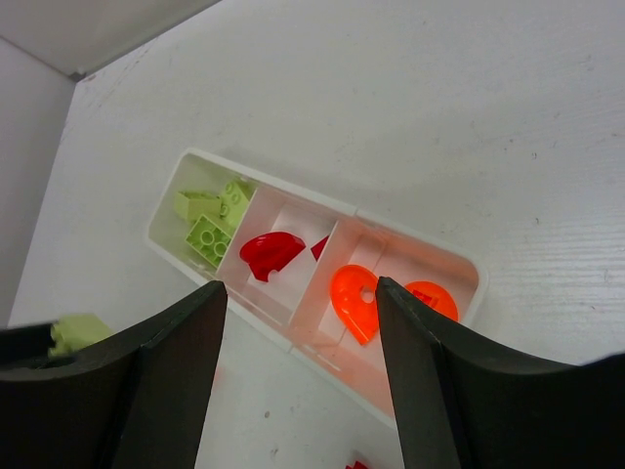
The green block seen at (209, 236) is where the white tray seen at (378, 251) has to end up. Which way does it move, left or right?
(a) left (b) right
a

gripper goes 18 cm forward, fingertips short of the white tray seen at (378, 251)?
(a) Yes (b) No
b

